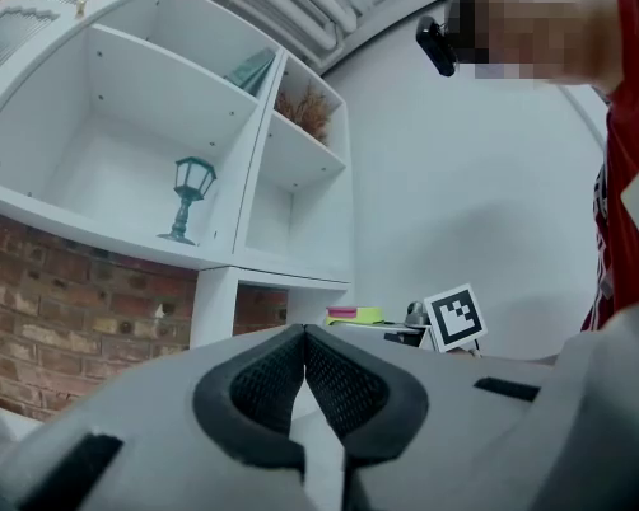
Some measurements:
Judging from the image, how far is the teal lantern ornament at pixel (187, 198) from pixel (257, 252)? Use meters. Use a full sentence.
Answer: The vector from the teal lantern ornament at pixel (187, 198) to pixel (257, 252) has a length of 0.169 m.
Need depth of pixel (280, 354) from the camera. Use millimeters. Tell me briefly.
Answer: Pixel (280, 354) lies at roughly 89 mm from the camera.
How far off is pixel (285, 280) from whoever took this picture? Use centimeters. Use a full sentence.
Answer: From where the picture was taken, pixel (285, 280) is about 32.2 cm away.
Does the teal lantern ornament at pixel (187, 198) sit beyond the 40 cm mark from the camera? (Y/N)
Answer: N.
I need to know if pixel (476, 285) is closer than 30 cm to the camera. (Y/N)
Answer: N.
